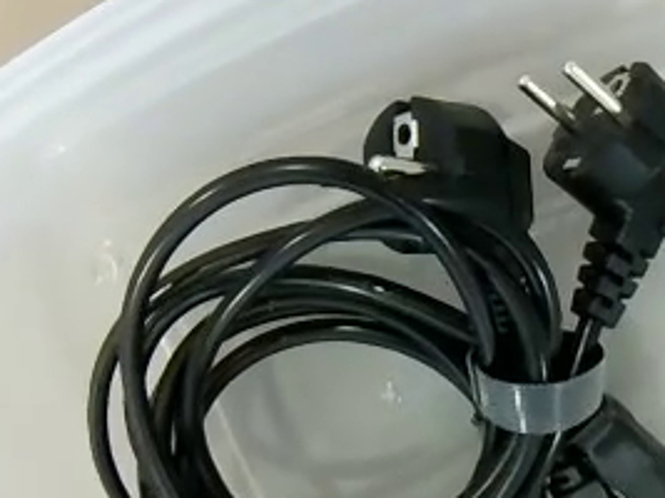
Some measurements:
Estimate depth: the spot at column 88, row 232. Answer in cm. Roughly is fine. Answer in a sentence. The spot at column 88, row 232 sits about 26 cm away.
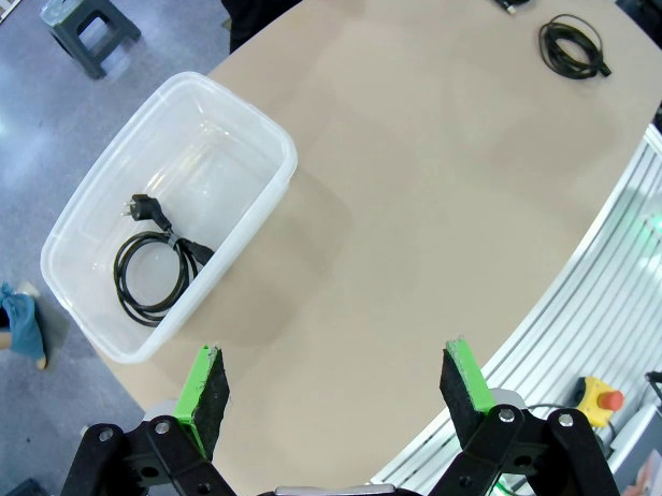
Estimate depth: the spot at column 320, row 62. Answer in cm. Roughly is fine. Answer in a sentence. The spot at column 320, row 62 sits about 56 cm away.
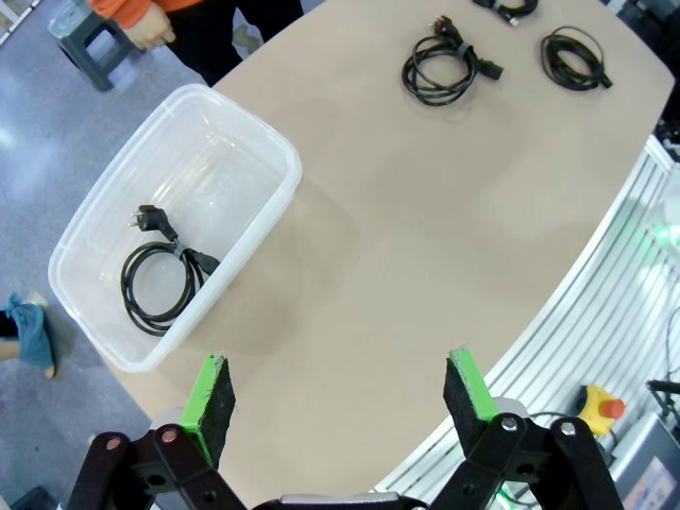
Estimate depth: the plug at pixel column 159, row 278. Answer in cm. Roughly is fine. Answer in a sentence. The plug at pixel column 159, row 278 sits about 51 cm away.
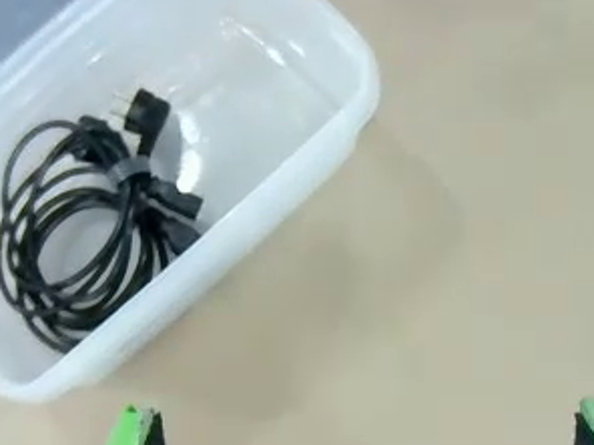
Estimate depth: the table at pixel column 576, row 199. Answer in cm. Roughly is fine. Answer in a sentence. The table at pixel column 576, row 199 sits about 53 cm away.
